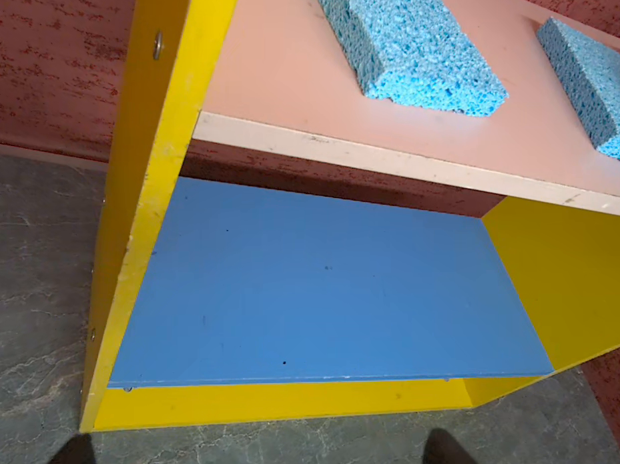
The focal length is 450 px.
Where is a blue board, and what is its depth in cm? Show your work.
Position in the image: (291, 288)
Edge pixels: (326, 197), (331, 380)
Apparent span = sqrt((331 - 326)**2 + (380 - 197)**2) = 183 px
Real span ~ 20.0 cm
Distance = focal length * real span / apparent span = 450 * 20.0 / 183 = 49.2 cm
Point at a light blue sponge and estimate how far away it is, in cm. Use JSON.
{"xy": [412, 55], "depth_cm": 19.9}
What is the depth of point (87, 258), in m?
0.55
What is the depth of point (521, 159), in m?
0.21
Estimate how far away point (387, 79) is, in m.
0.19
